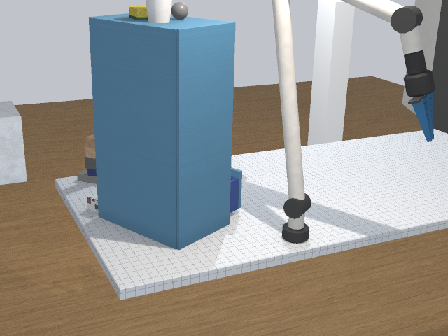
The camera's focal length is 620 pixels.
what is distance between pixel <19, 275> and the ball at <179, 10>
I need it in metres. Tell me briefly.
Going straight from pixel <19, 275> to the ball at <179, 10> covers 1.92 meters.
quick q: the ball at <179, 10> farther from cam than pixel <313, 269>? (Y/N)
N
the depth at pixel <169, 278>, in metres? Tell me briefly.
Measured from the camera, pixel <169, 278> is 1.42 meters away.
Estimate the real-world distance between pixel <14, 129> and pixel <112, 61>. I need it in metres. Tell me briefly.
In the real scene, pixel <14, 129> and pixel <112, 61> are separated by 2.65 meters, point to point.
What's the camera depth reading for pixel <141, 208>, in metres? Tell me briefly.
From the lens, pixel <141, 208> is about 1.60 meters away.
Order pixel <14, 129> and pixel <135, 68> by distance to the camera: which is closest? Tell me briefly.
Measured from the camera, the closer of pixel <14, 129> and pixel <135, 68> is pixel <135, 68>.
